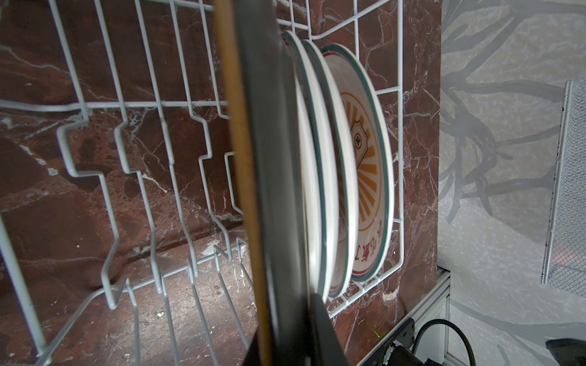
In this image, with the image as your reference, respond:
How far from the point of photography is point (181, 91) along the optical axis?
0.722 feet

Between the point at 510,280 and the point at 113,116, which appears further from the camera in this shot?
the point at 510,280

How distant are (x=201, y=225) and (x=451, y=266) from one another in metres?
0.733

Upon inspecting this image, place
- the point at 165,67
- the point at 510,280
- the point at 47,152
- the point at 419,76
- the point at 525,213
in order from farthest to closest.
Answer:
the point at 510,280 > the point at 525,213 > the point at 419,76 > the point at 165,67 > the point at 47,152

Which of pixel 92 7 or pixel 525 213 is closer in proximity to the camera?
pixel 92 7

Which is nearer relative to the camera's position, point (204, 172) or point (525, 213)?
point (204, 172)

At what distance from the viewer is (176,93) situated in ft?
0.715

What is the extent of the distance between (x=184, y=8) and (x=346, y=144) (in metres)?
0.220

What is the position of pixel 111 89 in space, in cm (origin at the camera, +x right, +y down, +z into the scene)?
(-15.9, -7.7, 19.2)

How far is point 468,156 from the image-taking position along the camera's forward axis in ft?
1.804

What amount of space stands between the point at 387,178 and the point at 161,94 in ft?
0.713

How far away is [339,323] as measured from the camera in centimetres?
39.6

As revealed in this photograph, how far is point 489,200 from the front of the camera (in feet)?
1.755

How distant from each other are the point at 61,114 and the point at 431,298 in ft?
2.629

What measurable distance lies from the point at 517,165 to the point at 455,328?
14.78 inches

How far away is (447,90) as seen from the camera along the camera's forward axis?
1.828 ft

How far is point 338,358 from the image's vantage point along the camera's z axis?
0.192 ft

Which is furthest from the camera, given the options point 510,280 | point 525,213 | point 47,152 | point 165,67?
point 510,280

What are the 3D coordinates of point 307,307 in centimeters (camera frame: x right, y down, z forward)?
(0.5, 4.2, 7.8)

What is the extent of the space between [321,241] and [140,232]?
0.651 feet

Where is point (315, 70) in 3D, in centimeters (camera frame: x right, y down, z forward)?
(1.3, -6.0, 12.3)

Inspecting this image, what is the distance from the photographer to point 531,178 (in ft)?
1.524

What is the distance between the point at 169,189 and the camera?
225 mm
